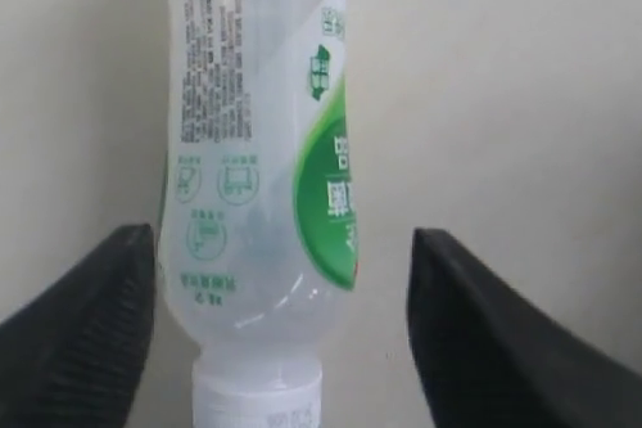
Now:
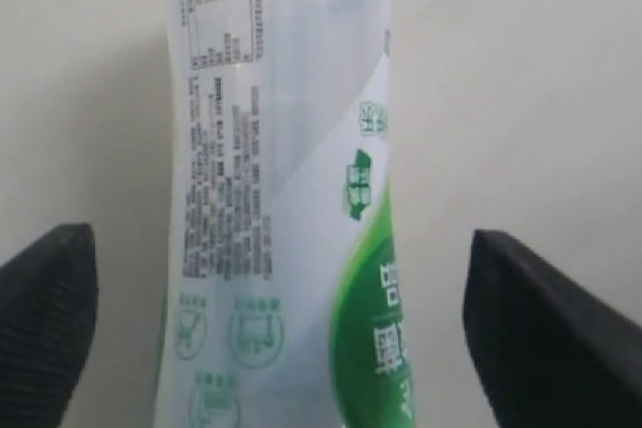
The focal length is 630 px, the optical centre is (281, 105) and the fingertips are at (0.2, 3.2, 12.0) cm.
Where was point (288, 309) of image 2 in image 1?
[263, 162]
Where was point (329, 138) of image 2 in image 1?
[297, 34]
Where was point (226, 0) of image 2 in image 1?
out of view
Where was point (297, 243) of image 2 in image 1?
[271, 114]
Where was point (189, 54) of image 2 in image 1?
out of view
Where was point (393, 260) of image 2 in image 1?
[345, 135]
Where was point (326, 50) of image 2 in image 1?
out of view
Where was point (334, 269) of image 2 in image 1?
[298, 136]
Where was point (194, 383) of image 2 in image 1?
[191, 218]
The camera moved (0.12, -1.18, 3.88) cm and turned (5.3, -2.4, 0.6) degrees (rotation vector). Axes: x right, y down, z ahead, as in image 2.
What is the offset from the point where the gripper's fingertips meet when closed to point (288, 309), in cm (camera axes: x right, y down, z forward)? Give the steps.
Match in image 1: (263, 162)
Lens distortion: small
With the camera's turn undone = (263, 162) rotated by (-5.3, 2.4, -0.6) degrees = (290, 221)
Shift in y = 221 - 309 = -88 px
Pixels from centre = 221 - 105 = 116 px
Depth = (focal length × move down - pixels from centre × move ahead) / shift = (630 × (-1.18) - 116 × 3.88) / (-88) = (-743.4 - 450.08) / (-88) = -1193.48 / (-88) = 13.6 cm
Right of the camera = (x - centre x) × depth / focal length = (288 - 281) × 13.6 / 630 = 0.2 cm
Down from the camera = (y - centre y) × depth / focal length = (309 - 105) × 13.6 / 630 = 4.4 cm
Offset = (right, down, depth) - fingertips = (0.2, 4.4, 13.6) - (0.2, 3.2, 12.0) = (0.0, 1.2, 1.6) cm
Would the fingertips close on that exact spot? maybe
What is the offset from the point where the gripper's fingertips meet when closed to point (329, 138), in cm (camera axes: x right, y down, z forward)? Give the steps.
Match in image 1: (297, 34)
Lens distortion: small
With the camera's turn undone = (297, 34) rotated by (-5.3, 2.4, -0.6) degrees = (323, 92)
Shift in y = 92 - 138 = -46 px
Pixels from centre = 92 - 105 = -13 px
Depth = (focal length × move down - pixels from centre × move ahead) / shift = (630 × (-1.18) - (-13) × 3.88) / (-46) = (-743.4 - (-50.44)) / (-46) = -692.96 / (-46) = 15.1 cm
Right of the camera = (x - centre x) × depth / focal length = (329 - 281) × 15.1 / 630 = 1.2 cm
Down from the camera = (y - centre y) × depth / focal length = (138 - 105) × 15.1 / 630 = 0.8 cm
Offset = (right, down, depth) - fingertips = (1.2, 0.8, 15.1) - (0.2, 3.2, 12.0) = (1.0, -2.4, 3.1) cm
Would the fingertips close on that exact spot? no
